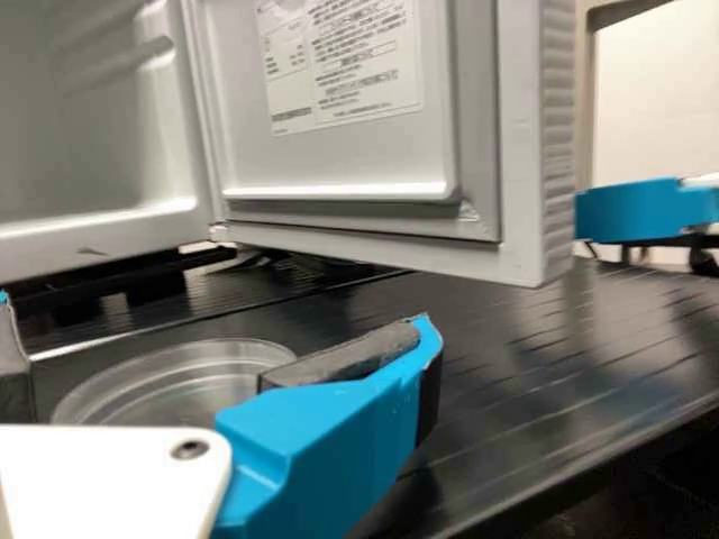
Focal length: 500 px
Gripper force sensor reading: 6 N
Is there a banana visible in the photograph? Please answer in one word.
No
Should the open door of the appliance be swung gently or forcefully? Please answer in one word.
Gently
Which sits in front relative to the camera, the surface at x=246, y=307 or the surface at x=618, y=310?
the surface at x=618, y=310
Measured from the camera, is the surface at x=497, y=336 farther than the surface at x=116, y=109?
no
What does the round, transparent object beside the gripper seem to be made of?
It seems to be made of clear plastic or glass.
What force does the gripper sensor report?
The gripper sensor reports a force of 6 N.
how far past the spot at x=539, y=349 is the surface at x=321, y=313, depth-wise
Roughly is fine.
95 millimetres
